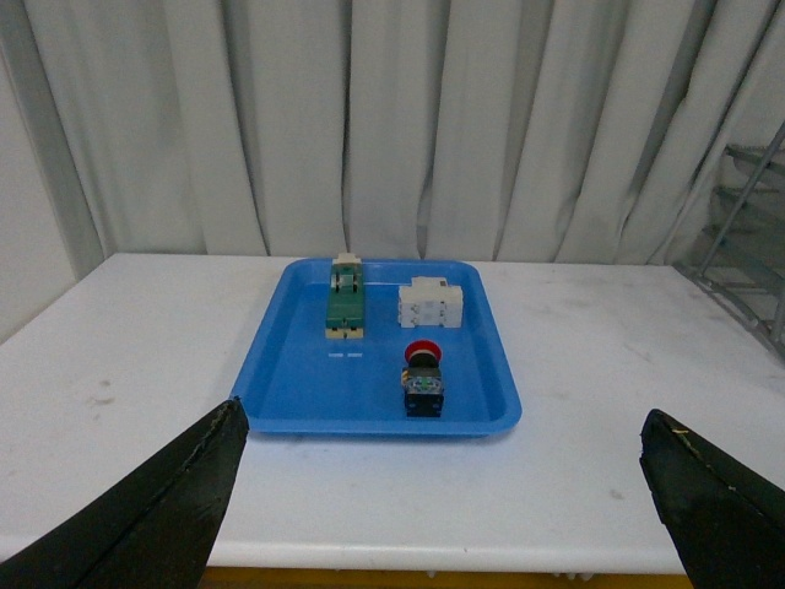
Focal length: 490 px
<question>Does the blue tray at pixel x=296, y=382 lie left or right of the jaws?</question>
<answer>left</answer>
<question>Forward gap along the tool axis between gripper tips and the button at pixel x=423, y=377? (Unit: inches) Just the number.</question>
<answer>11.3</answer>
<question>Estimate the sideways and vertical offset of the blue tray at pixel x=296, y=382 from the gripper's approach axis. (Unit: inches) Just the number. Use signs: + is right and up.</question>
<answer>[-4.2, -10.0]</answer>
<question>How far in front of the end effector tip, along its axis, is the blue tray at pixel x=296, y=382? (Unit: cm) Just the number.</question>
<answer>31.8</answer>
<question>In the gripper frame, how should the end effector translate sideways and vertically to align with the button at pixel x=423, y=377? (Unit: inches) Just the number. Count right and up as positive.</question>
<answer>[0.8, -8.7]</answer>
